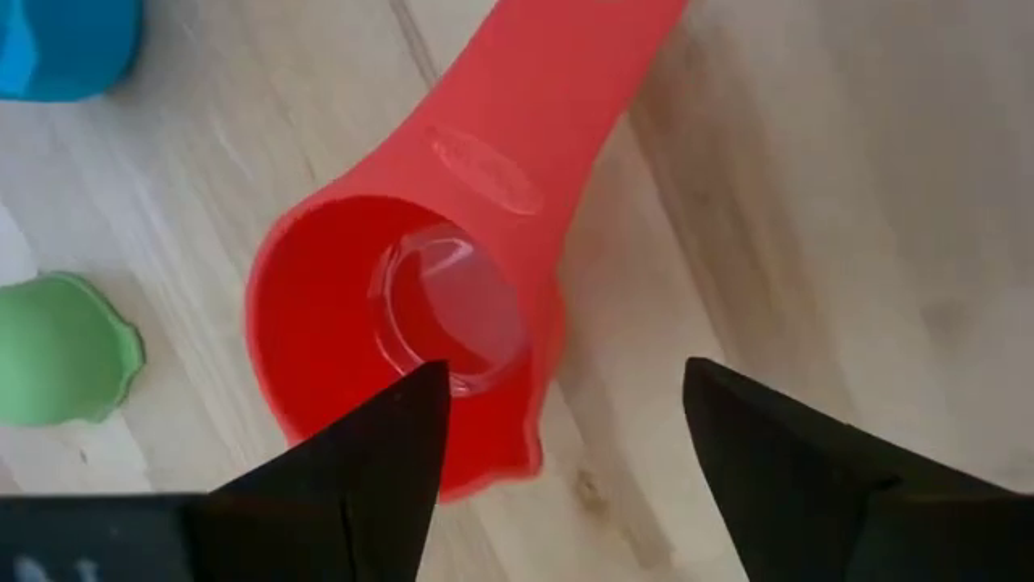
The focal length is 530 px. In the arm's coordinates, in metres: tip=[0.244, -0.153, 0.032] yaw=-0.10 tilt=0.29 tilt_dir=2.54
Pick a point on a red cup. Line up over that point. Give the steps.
Red cup: at (404, 274)
Spot straight below the gripper: (596, 330)
Error right in the image: about -0.057 m
Error up in the image: about 0.015 m
Image right, in the arm's axes = (cos(yaw), sin(yaw)) = (cos(-0.10), sin(-0.10)) = (0.995, -0.100)
Image up, in the arm's axes = (-sin(yaw), cos(yaw)) = (0.100, 0.995)
Move = error right * image right + error up * image up = -0.057 * (0.995, -0.100) + 0.015 * (0.100, 0.995) = (-0.055, 0.021) m
Goal = tip + move = (0.244, -0.153) + (-0.055, 0.021) = (0.189, -0.132) m
Distance to move = sqrt((-0.055)^2 + 0.021^2) = 0.059 m
Lined up already (within 0.02 m)? 0.059 >= 0.02, so no
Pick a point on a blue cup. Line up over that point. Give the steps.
Blue cup: at (70, 39)
Spot straight below the gripper: (596, 330)
Error right in the image: about -0.151 m
Error up in the image: about 0.083 m
Image right, in the arm's axes = (cos(yaw), sin(yaw)) = (cos(-0.10), sin(-0.10)) = (0.995, -0.100)
Image up, in the arm's axes = (-sin(yaw), cos(yaw)) = (0.100, 0.995)
Move = error right * image right + error up * image up = -0.151 * (0.995, -0.100) + 0.083 * (0.100, 0.995) = (-0.142, 0.098) m
Goal = tip + move = (0.244, -0.153) + (-0.142, 0.098) = (0.102, -0.055) m
Distance to move = sqrt((-0.142)^2 + 0.098^2) = 0.173 m
Lined up already (within 0.02 m)? 0.173 >= 0.02, so no
